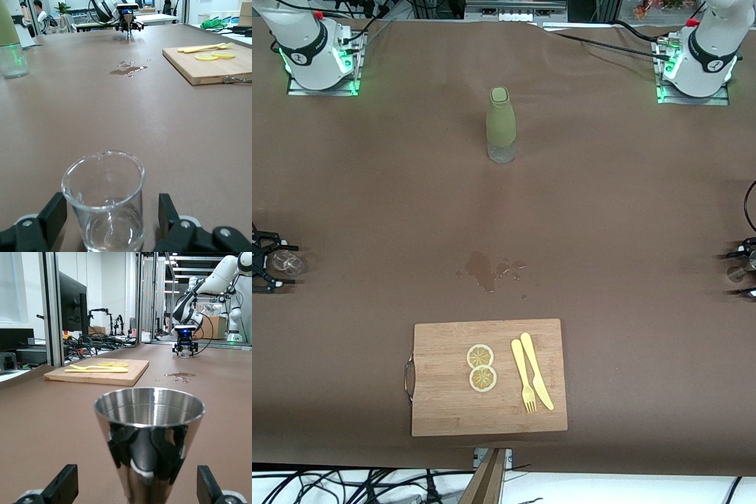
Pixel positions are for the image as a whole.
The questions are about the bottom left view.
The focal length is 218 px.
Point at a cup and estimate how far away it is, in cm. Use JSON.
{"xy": [148, 430], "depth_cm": 7.4}
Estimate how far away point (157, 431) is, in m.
0.074
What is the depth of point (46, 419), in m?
0.342
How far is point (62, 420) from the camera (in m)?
0.338
